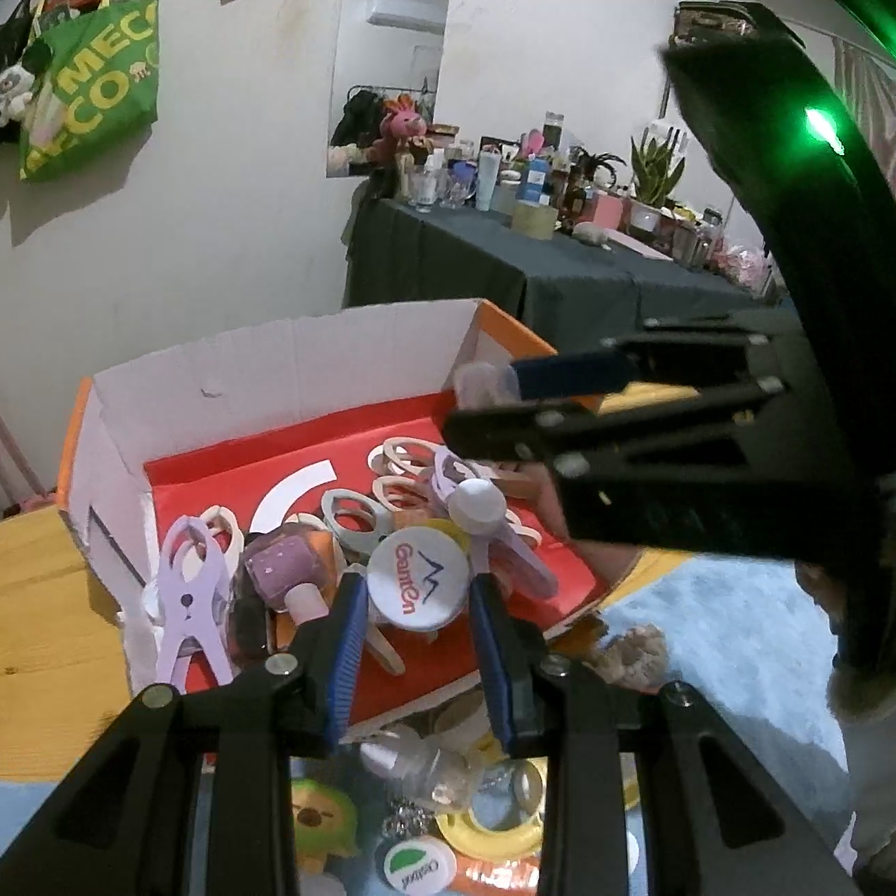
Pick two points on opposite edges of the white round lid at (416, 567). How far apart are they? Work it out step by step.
True size: about 3.2 cm
Edges: (409, 528), (428, 632)
Size in pixels = sqrt((428 - 409)^2 + (632 - 528)^2) = 106 px
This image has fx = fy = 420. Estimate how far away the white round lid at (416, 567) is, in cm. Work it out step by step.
Depth = focal length * true size / size in pixels = 420 * 3.2 / 106 = 12.7 cm
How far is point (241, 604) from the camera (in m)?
0.190
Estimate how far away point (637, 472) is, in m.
0.074
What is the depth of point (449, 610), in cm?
11.6
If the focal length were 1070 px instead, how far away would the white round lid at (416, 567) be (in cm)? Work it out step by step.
Depth = focal length * true size / size in pixels = 1070 * 3.2 / 106 = 32.3 cm
